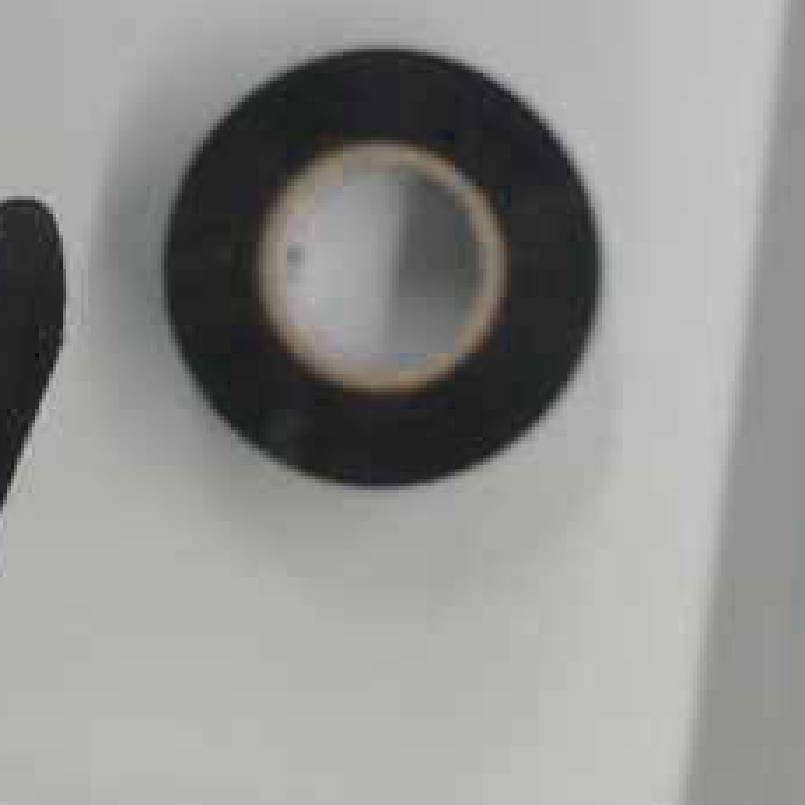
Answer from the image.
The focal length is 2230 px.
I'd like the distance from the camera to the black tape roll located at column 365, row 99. Approx. 34.0 centimeters
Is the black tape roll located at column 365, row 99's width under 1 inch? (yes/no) No
